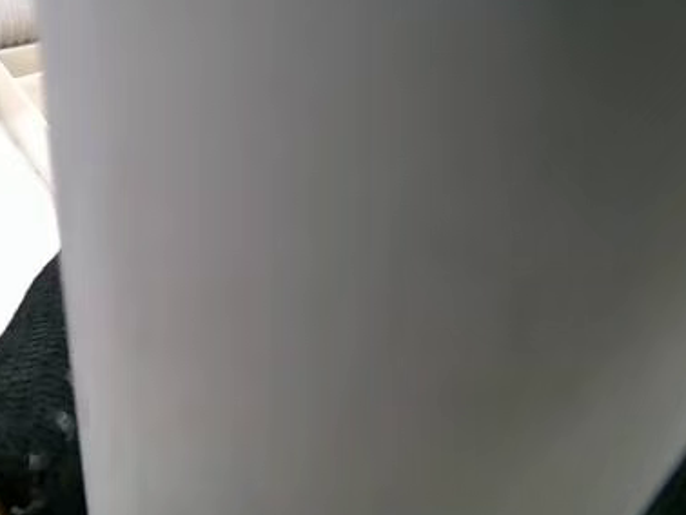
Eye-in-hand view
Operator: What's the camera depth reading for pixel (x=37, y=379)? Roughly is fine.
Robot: 6 centimetres
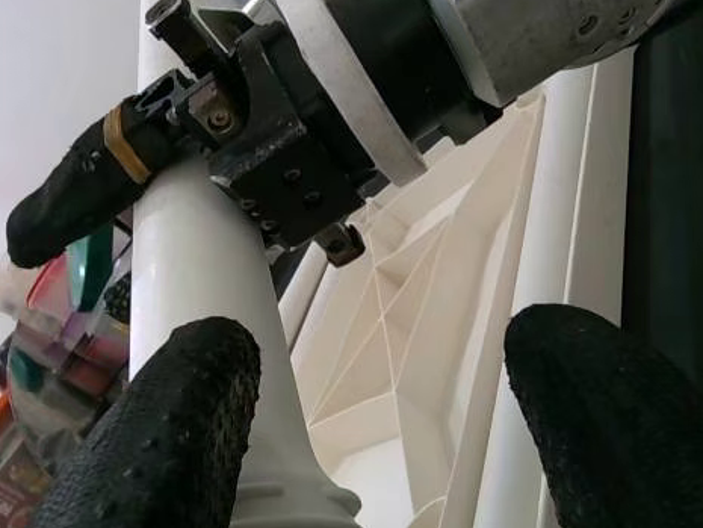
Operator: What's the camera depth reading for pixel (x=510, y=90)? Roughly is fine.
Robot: 16 centimetres
